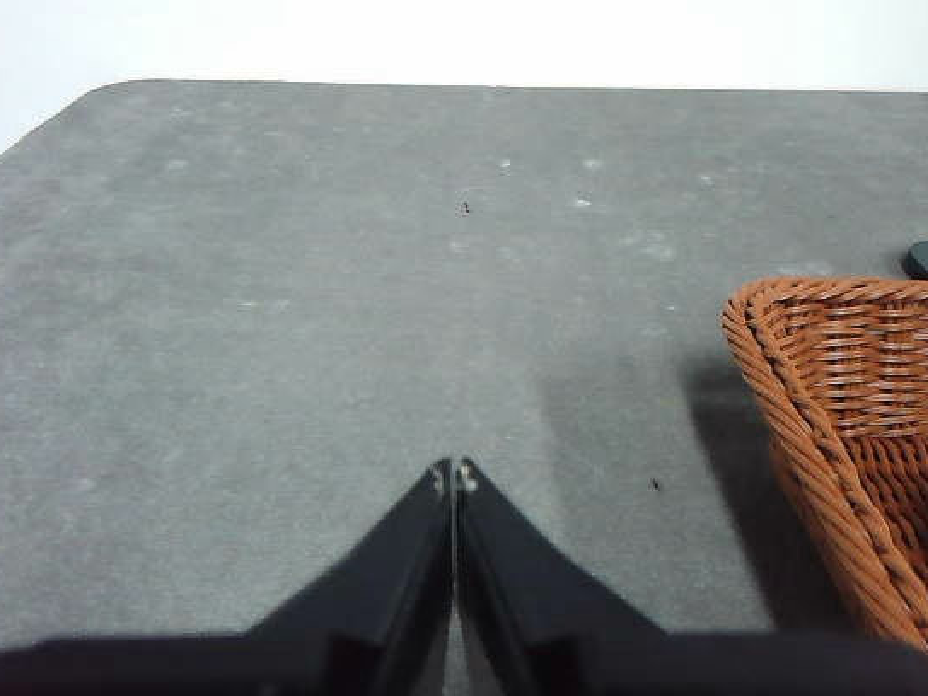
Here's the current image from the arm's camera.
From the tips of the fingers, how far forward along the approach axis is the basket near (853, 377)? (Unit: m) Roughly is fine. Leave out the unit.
0.16

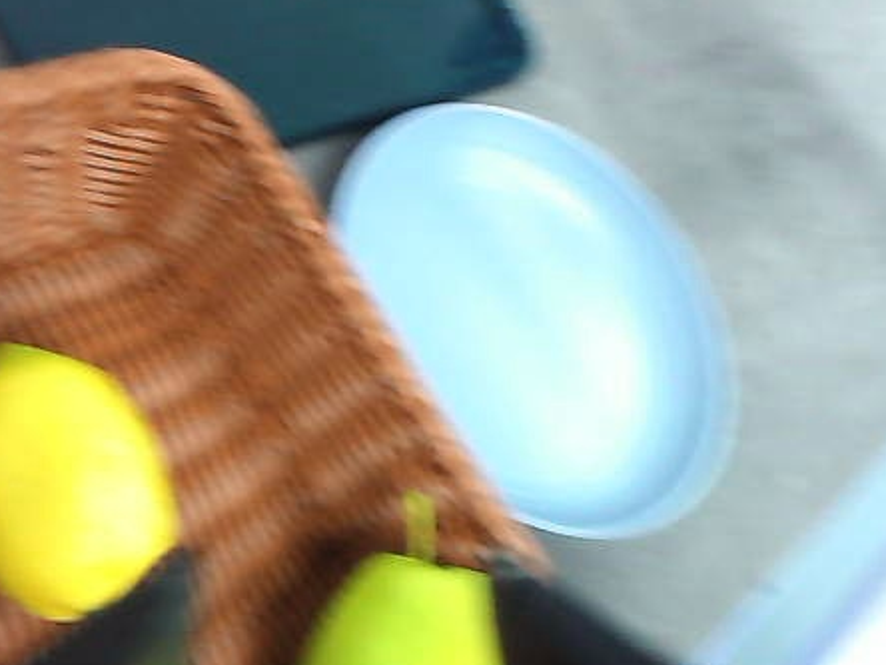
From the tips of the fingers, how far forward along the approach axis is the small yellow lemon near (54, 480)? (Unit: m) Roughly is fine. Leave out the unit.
0.10

